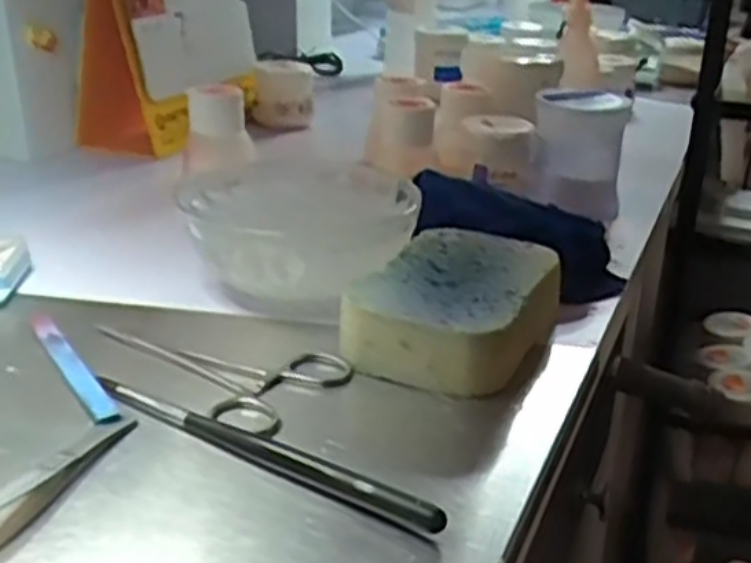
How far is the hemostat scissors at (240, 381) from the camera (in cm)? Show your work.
Opposite edges: (97, 331), (347, 362)
Physical span parallel to the image plane ≈ 11.1 cm
Apparent span = sqrt((347 - 97)^2 + (362 - 331)^2) = 252 px
Focal length ≈ 910 px
Depth = focal length * physical span / apparent span = 910 * 11.1 / 252 = 40.1 cm
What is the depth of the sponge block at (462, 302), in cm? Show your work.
Opposite edges: (340, 308), (558, 308)
Physical span parallel to the image plane ≈ 10.3 cm
Apparent span = 558 - 340 = 218 px
Depth = focal length * physical span / apparent span = 910 * 10.3 / 218 = 43.0 cm
